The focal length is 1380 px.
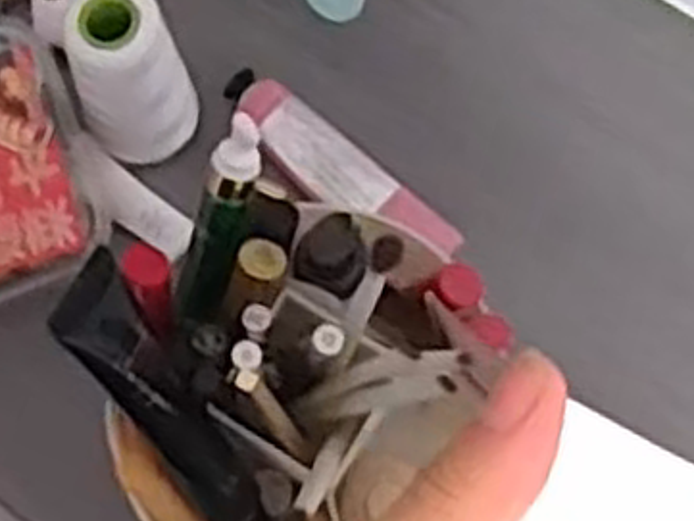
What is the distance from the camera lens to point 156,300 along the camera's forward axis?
18.77 inches

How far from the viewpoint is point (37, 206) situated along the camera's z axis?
541mm

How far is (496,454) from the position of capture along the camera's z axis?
0.227m

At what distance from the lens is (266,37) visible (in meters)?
0.646

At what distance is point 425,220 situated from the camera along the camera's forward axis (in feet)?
1.995

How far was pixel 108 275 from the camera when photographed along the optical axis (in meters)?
0.453

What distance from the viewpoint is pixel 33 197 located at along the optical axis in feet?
1.778

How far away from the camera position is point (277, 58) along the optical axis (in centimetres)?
64.2
